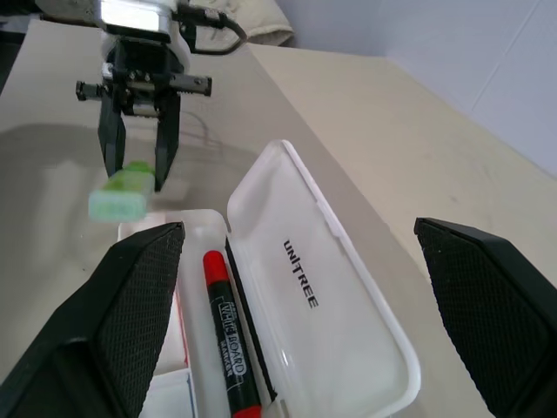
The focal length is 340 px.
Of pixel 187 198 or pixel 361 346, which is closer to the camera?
pixel 361 346

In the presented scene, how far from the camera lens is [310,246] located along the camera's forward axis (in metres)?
0.23

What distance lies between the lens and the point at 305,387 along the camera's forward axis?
206 millimetres

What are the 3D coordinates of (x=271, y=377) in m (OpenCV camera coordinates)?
(-0.002, 0.109, 0.219)

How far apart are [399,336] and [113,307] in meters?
0.14

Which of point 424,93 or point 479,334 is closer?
point 479,334

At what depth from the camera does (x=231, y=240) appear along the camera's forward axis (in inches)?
11.64

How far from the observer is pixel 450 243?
0.275ft

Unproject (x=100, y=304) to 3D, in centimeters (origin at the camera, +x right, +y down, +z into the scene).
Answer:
(-3.0, 1.7, 6.0)

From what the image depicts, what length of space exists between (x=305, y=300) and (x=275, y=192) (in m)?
0.09

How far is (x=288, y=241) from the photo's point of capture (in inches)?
9.63

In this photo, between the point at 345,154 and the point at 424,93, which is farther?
the point at 424,93

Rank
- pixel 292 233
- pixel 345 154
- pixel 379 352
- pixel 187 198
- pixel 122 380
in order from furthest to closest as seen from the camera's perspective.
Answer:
pixel 345 154
pixel 187 198
pixel 292 233
pixel 379 352
pixel 122 380

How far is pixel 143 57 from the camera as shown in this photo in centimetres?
24.2

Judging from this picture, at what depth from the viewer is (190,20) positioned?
9.17 inches

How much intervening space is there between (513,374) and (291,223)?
187mm

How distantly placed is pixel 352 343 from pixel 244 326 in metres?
0.09

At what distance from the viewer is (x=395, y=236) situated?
0.36 meters

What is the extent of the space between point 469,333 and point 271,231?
0.629 feet

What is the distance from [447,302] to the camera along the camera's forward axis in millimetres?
85

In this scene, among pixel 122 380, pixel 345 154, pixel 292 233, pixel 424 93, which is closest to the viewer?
pixel 122 380

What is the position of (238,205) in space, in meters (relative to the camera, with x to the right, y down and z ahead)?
(-0.030, -0.002, 0.300)

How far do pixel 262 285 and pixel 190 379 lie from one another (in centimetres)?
7.9
